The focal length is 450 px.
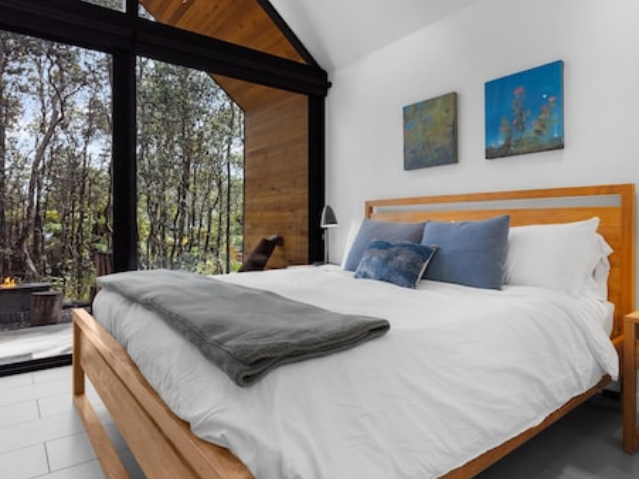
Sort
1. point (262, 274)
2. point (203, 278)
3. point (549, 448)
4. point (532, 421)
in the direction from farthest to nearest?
point (262, 274) > point (203, 278) > point (549, 448) > point (532, 421)

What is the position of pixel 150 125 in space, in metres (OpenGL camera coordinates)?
(-1.36, 0.94, -3.86)

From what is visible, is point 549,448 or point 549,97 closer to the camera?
point 549,448

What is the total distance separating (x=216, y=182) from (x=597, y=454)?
142 inches

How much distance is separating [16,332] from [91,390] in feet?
3.51

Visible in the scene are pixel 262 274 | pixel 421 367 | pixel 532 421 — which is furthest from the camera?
pixel 262 274

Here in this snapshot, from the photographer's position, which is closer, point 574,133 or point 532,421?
point 532,421

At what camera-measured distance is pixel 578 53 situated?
2.37m

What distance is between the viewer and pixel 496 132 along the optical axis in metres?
2.79

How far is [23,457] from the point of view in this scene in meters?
2.07

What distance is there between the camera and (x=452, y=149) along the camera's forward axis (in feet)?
10.2

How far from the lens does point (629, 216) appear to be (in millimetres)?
2124

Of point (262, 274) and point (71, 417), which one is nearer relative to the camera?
point (71, 417)

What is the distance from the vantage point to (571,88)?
2.41 meters

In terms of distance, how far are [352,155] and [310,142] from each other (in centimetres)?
58

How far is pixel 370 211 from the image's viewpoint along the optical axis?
3.87 metres

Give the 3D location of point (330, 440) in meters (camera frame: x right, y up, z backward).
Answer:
(0.03, -0.44, -0.99)

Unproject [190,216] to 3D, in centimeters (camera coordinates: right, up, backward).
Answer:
(-112, 21, -414)

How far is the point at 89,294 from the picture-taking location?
363 cm

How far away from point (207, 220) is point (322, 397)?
135 inches

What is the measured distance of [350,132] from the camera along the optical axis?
13.7 feet

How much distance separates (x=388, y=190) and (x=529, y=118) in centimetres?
136

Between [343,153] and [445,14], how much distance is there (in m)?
1.55
